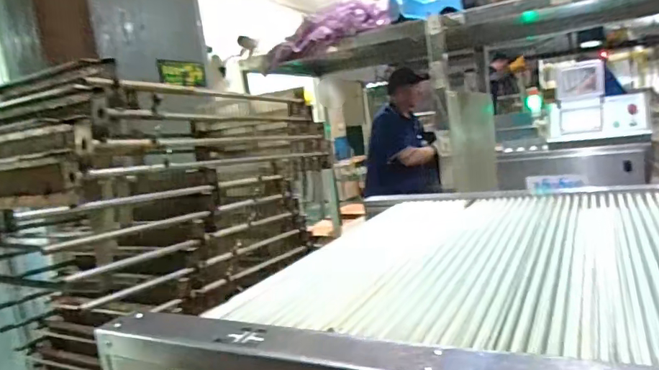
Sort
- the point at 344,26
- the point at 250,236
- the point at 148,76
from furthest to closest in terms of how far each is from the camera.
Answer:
the point at 148,76 > the point at 344,26 > the point at 250,236

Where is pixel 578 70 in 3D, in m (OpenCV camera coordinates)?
(1.231, -0.562, 2.355)

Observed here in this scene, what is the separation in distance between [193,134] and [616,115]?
1989 millimetres

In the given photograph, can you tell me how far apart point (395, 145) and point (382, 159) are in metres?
0.142

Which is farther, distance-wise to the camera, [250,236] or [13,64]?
[13,64]

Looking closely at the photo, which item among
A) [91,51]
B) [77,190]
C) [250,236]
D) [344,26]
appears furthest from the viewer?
[91,51]

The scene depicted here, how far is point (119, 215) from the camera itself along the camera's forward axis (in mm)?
776

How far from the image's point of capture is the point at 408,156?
258.7 cm

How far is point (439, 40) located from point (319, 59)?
827mm

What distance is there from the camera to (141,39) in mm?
1996

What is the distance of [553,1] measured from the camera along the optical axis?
1.100m

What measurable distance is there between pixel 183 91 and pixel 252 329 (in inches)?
22.06

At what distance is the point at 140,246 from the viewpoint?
31.38 inches

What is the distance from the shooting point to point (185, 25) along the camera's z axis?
217.7cm

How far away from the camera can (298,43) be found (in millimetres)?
1352

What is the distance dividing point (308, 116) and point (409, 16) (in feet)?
1.237

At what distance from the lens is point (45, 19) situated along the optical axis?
162.5 cm

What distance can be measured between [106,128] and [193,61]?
157.3 centimetres

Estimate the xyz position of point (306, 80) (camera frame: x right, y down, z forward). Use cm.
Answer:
(-9.9, -44.3, 206.0)

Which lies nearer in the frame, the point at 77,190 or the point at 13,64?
the point at 77,190

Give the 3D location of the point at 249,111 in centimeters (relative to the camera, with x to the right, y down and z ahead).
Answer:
(-25.4, -23.1, 153.0)

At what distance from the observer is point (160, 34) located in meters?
2.058
